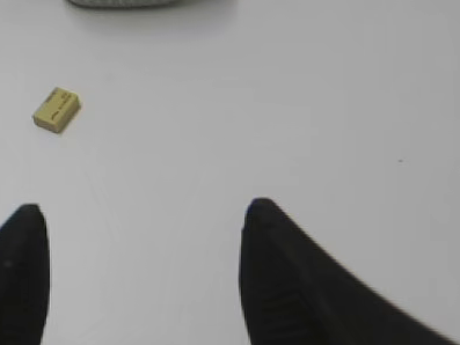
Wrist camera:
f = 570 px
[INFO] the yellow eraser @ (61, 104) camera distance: 41.3 centimetres
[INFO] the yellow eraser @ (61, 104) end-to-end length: 3.3 centimetres
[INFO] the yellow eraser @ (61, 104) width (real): 2.3 centimetres
